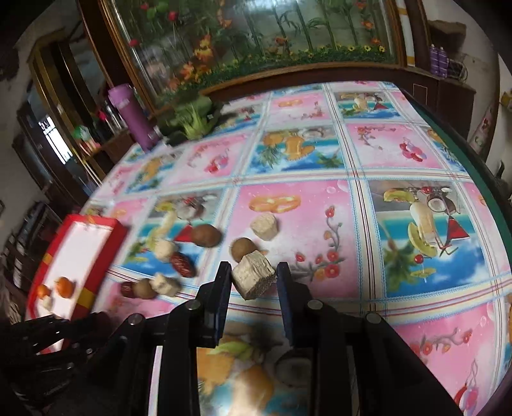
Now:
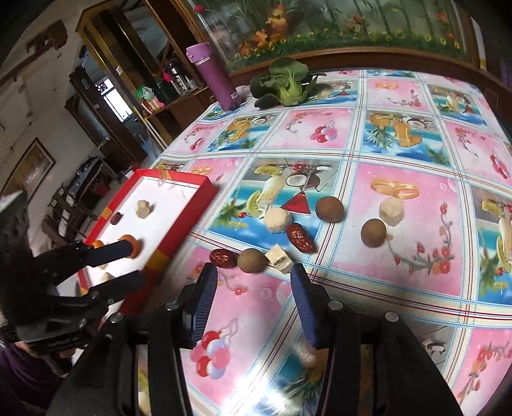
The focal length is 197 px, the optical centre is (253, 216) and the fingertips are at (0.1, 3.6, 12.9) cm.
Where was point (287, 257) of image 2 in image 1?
[167, 283]
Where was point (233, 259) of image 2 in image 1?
[132, 289]
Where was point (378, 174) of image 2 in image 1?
[258, 193]
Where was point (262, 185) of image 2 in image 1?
[160, 221]
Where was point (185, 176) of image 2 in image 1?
[103, 220]
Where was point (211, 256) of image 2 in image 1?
[121, 289]
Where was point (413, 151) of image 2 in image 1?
[301, 162]
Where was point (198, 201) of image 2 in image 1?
[112, 242]
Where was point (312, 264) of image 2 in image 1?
[193, 286]
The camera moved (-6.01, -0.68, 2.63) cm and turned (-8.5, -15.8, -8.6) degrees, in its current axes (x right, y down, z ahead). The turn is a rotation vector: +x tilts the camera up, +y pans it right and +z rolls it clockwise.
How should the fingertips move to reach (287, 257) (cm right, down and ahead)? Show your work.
Match in image 1: (167, 283)
Lens distortion: too large to triangulate
Estimated depth ≈ 13.9 cm
Right of the camera = (x - centre x) * depth / focal length = (287 - 253) * 13.9 / 197 = 2.4 cm
Down from the camera = (y - centre y) * depth / focal length = (257 - 216) * 13.9 / 197 = 2.9 cm
From the fingertips = (right, down, depth) - fingertips = (2.4, 2.9, 13.9) - (0.1, 3.6, 12.9) = (2.3, -0.7, 1.0) cm
Between the fingers? maybe
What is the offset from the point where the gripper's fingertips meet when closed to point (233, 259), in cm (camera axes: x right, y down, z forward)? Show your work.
Match in image 1: (132, 289)
Lens distortion: too large to triangulate
Estimated depth ≈ 17.3 cm
Right of the camera = (x - centre x) * depth / focal length = (233 - 253) * 17.3 / 197 = -1.8 cm
Down from the camera = (y - centre y) * depth / focal length = (259 - 216) * 17.3 / 197 = 3.8 cm
From the fingertips = (right, down, depth) - fingertips = (-1.8, 3.8, 17.3) - (0.1, 3.6, 12.9) = (-1.9, 0.2, 4.4) cm
Between the fingers? no
